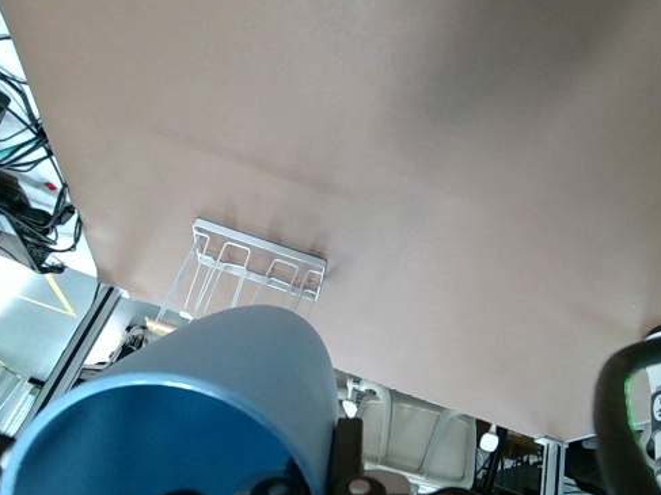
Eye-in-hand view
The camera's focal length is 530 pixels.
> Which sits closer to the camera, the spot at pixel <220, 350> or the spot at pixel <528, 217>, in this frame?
Should be the spot at pixel <220, 350>.
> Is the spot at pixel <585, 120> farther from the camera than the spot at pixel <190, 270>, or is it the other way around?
Probably the spot at pixel <190, 270>.
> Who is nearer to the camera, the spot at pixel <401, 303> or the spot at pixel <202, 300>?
It looks like the spot at pixel <401, 303> is nearer.
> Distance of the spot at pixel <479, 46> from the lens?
Looks like 43.4 centimeters.
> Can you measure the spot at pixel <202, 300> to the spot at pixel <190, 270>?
roughly 10.3 centimeters
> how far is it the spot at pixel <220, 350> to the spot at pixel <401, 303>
I get 73.7 centimeters.
